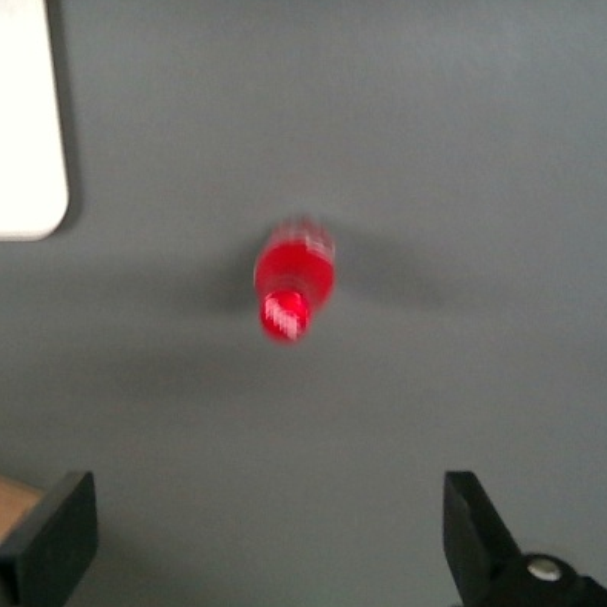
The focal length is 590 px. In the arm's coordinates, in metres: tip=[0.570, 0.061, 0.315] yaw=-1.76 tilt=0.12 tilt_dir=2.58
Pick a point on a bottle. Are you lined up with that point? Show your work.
Bottle: at (295, 263)
Where the gripper would land: (297, 299)
Error right in the picture ≈ -0.004 m
Error up in the picture ≈ 0.009 m
Picture right, in the arm's axes = (cos(yaw), sin(yaw)) = (cos(-1.76), sin(-1.76)) = (-0.188, -0.982)
Picture up, in the arm's axes = (-sin(yaw), cos(yaw)) = (0.982, -0.188)
Move = error right × picture right + error up × picture up = -0.004 × (-0.188, -0.982) + 0.009 × (0.982, -0.188) = (0.010, 0.002) m
Target = tip + move = (0.570, 0.061) + (0.010, 0.002) = (0.580, 0.063) m
Distance to move = √(0.010² + 0.002²) = 0.010 m
Lined up (within 0.02 m)? 0.010 < 0.02, so yes
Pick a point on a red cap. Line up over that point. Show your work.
Red cap: at (285, 309)
Where the gripper would land: (297, 299)
Error right in the picture ≈ -0.006 m
Error up in the picture ≈ -0.004 m
Picture right, in the arm's axes = (cos(yaw), sin(yaw)) = (cos(-1.76), sin(-1.76)) = (-0.188, -0.982)
Picture up, in the arm's axes = (-sin(yaw), cos(yaw)) = (0.982, -0.188)
Move = error right × picture right + error up × picture up = -0.006 × (-0.188, -0.982) + (-0.004) × (0.982, -0.188) = (-0.003, 0.007) m
Target = tip + move = (0.570, 0.061) + (-0.003, 0.007) = (0.567, 0.068) m
Distance to move = √((-0.003)² + 0.007²) = 0.008 m
Already lined up (within 0.02 m)? 0.008 < 0.02, so yes
